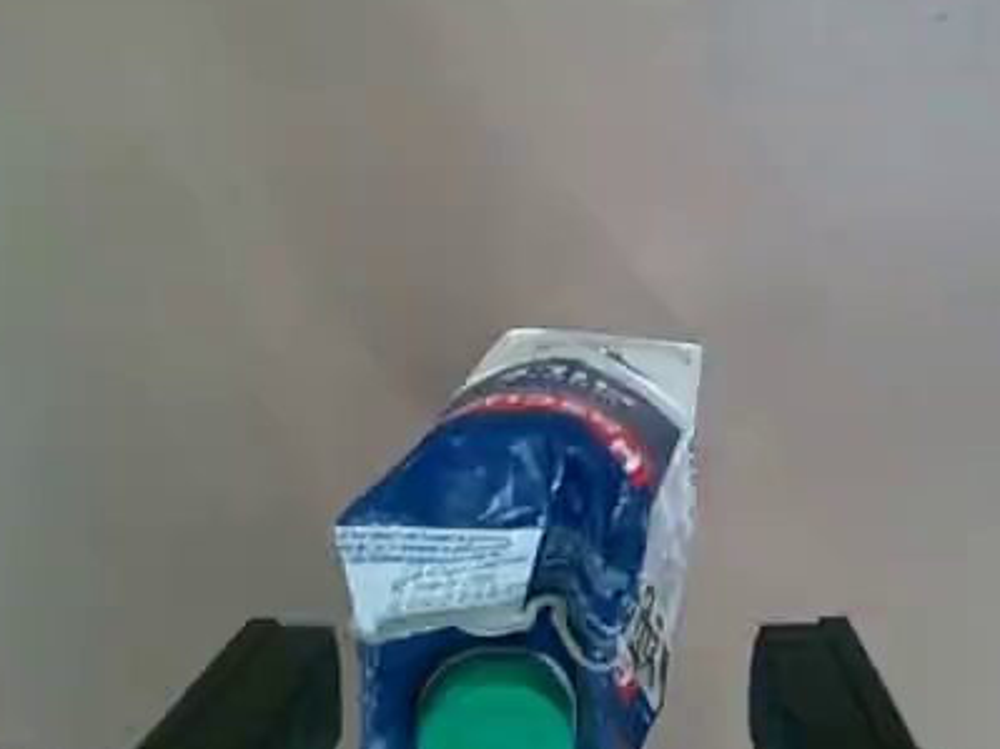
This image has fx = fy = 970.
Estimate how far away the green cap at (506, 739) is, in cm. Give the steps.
Real size ≈ 2.9 cm
Opposite edges: (416, 747), (573, 734)
Size in pixels = √((573 − 416)² + (747 − 734)²) = 158 px
Depth = focal length × real size / size in pixels = 970 × 2.9 / 158 = 17.8 cm
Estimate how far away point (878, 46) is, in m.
0.345
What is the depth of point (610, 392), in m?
0.229
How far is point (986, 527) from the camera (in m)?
0.368
